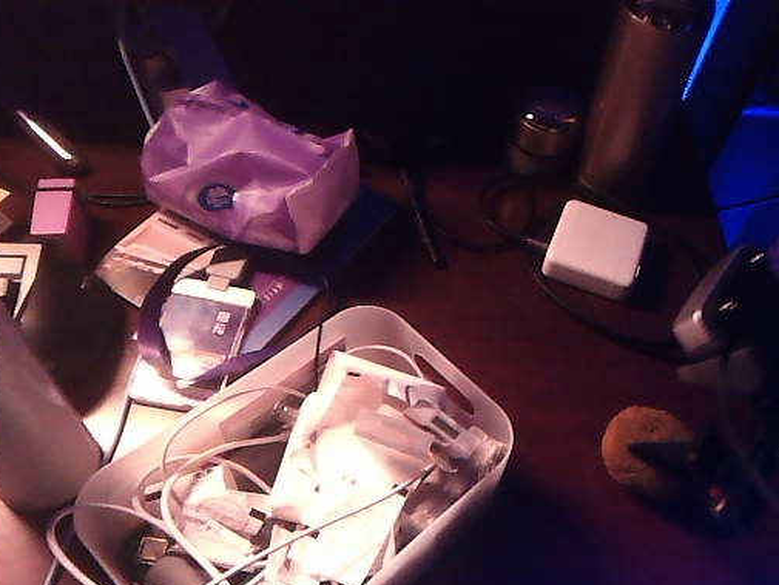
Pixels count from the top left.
Q: What is the Euclidean distance between the flat white block at pixel (x=597, y=247) and the purple bag at pixel (x=244, y=170) in centimetres? Just the number.
A: 29.1
Q: How wide is the purple bag where the fingers would close on it in centimetres? Just the number.
A: 9.7
Q: Given the purple bag and the flat white block, return the one farther from the camera.
A: flat white block
